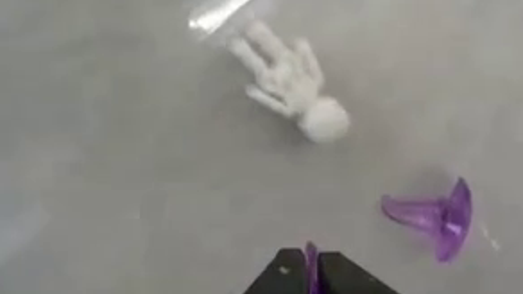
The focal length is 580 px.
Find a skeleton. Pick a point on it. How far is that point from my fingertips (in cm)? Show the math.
Where the fingertips would meet: pixel (313, 276), depth: about 11.0 cm
Skeleton: pixel (283, 69), depth: about 14.2 cm
Forward = object depth - fingertip depth = 14.2 - 11.0 = 3.2 cm
Right of the fingertips: about -0.4 cm
Down from the fingertips: about -4.5 cm
Distance = sqrt(forward^2 + right^2 + down^2) = sqrt(3.2^2 + (-0.4)^2 + (-4.5)^2) = 5.5 cm
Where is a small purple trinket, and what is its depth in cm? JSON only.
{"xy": [439, 216], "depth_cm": 16.8}
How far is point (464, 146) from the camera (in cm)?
16.4
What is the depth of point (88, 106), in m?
0.138
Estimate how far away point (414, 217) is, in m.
0.167
